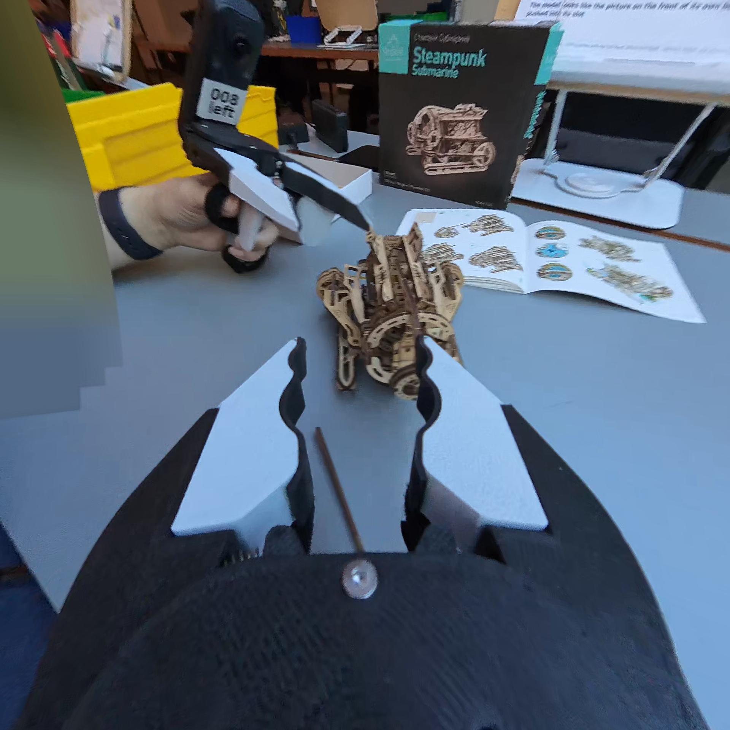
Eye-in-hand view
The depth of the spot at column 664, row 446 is 8.1 inches.
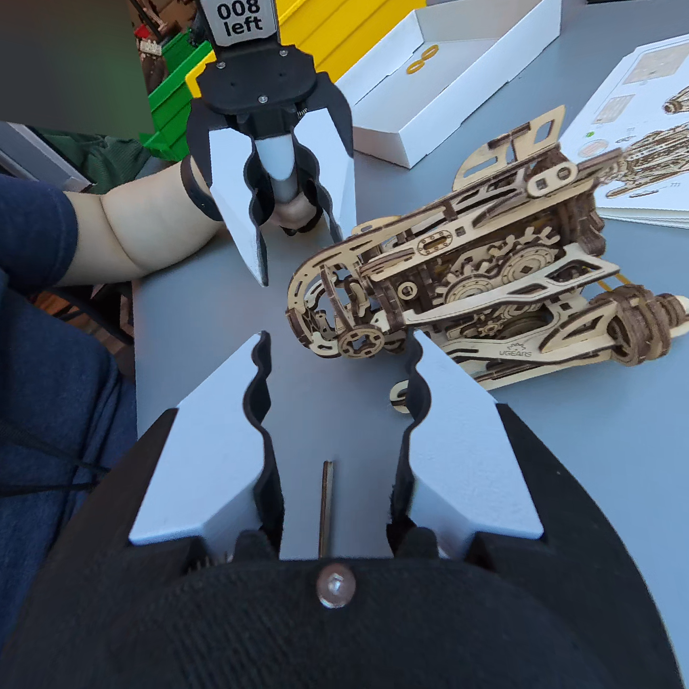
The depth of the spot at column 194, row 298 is 14.3 inches.
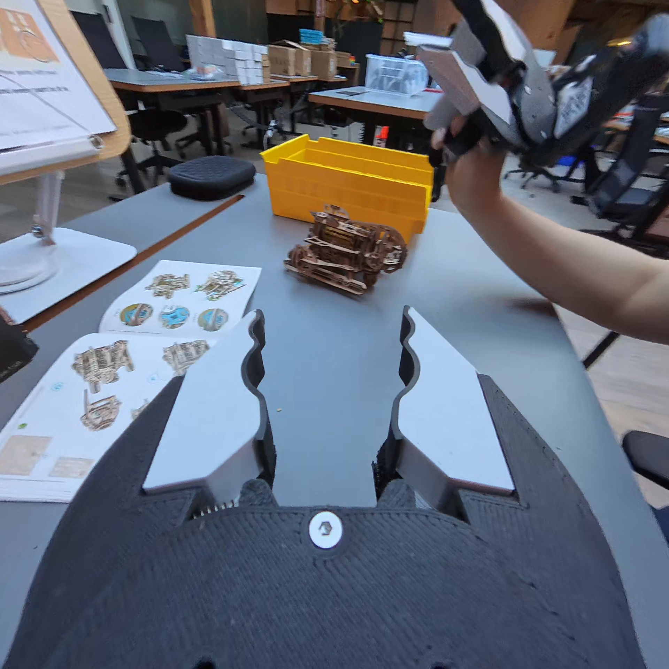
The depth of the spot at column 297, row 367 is 11.3 inches.
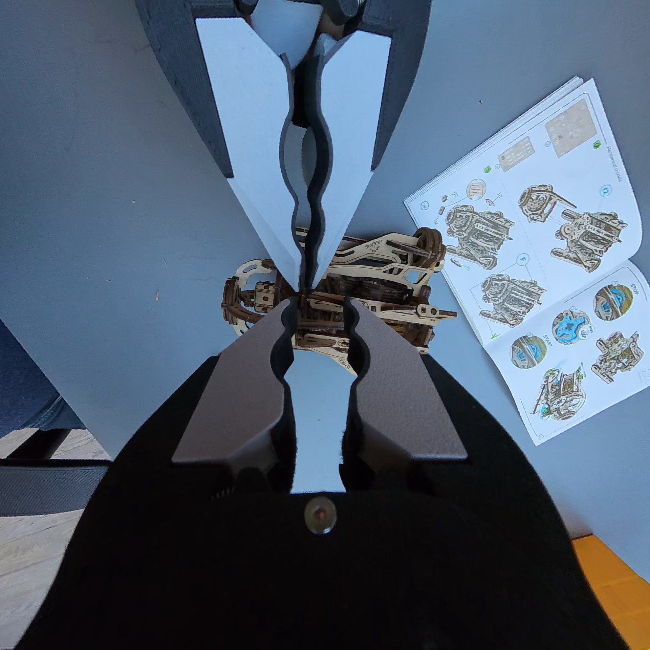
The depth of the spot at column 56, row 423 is 15.0 inches.
